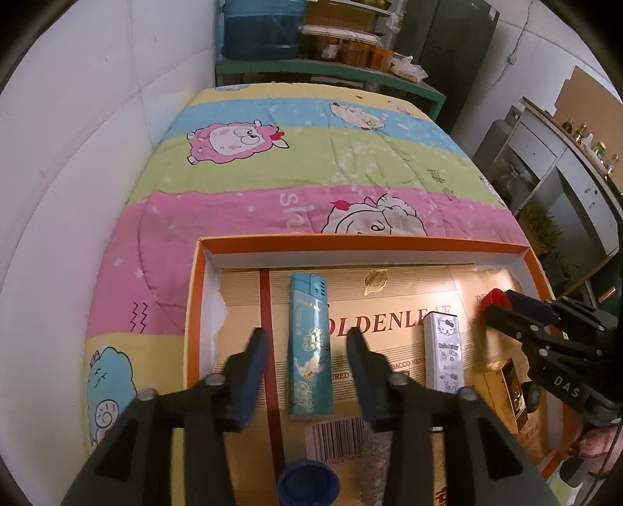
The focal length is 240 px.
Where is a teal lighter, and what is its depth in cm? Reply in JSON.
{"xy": [309, 350], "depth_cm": 11.6}
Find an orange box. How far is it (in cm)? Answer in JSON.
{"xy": [362, 246], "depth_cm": 14.5}
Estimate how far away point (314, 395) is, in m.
0.104
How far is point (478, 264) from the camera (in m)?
0.181
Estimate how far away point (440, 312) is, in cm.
13.9
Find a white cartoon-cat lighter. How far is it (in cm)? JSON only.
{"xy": [444, 352], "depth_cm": 12.3}
